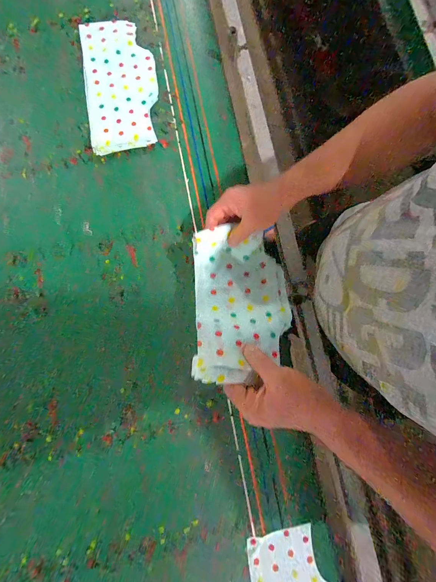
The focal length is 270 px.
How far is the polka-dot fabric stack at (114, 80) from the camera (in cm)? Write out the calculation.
Endpoints: (114, 20), (128, 150)
True size ≈ 27.2 cm
Size in the image = √((128 - 114)² + (150 - 20)²) = 131 px
Distance = focal length · true size / size in the image = 270 · 27.2 / 131 = 56.1 cm
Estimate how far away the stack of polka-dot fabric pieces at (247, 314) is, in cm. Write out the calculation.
Endpoints: (232, 223), (229, 385)
True size ≈ 24.4 cm
Size in the image = √((232 - 229)² + (385 - 223)²) = 162 px
Distance = focal length · true size / size in the image = 270 · 24.4 / 162 = 40.7 cm
